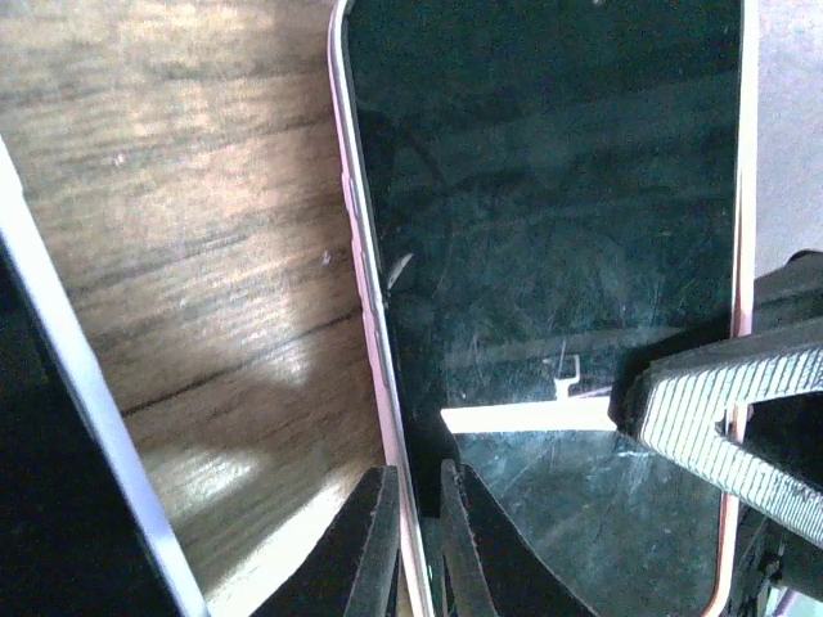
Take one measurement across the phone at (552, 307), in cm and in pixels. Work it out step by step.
True size ~ 8.1 cm
Opposite edges: (364, 307), (750, 307)
Size in pixels = 750 - 364 = 386 px
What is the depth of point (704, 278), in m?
0.100
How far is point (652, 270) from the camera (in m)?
0.098
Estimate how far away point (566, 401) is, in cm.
10.1
